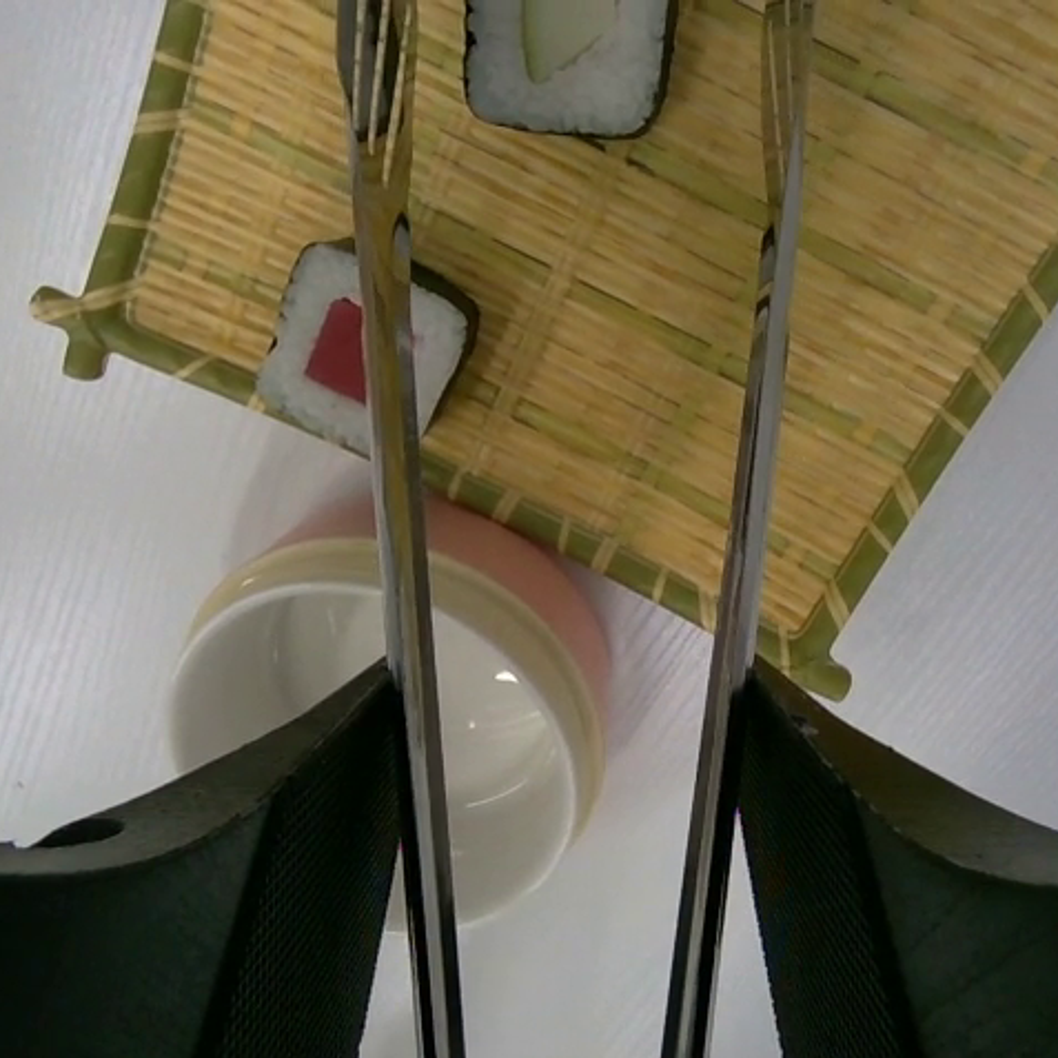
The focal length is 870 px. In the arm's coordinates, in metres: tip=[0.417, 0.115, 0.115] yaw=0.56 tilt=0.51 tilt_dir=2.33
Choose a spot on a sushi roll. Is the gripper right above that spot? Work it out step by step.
Sushi roll: at (577, 67)
Where the gripper would land: (608, 495)
Offset right in the picture ≈ -0.006 m
Offset up in the picture ≈ 0.098 m
Picture right, in the arm's axes = (cos(yaw), sin(yaw)) = (cos(0.56), sin(0.56)) = (0.847, 0.531)
Picture up, in the arm's axes = (-sin(yaw), cos(yaw)) = (-0.531, 0.847)
Move = offset right × picture right + offset up × picture up = -0.006 × (0.847, 0.531) + 0.098 × (-0.531, 0.847) = (-0.057, 0.080) m
Goal = tip + move = (0.417, 0.115) + (-0.057, 0.080) = (0.360, 0.195) m
Length of the move = √((-0.057)² + 0.080²) = 0.098 m
Lined up (within 0.02 m)? 0.098 ≥ 0.02, so no
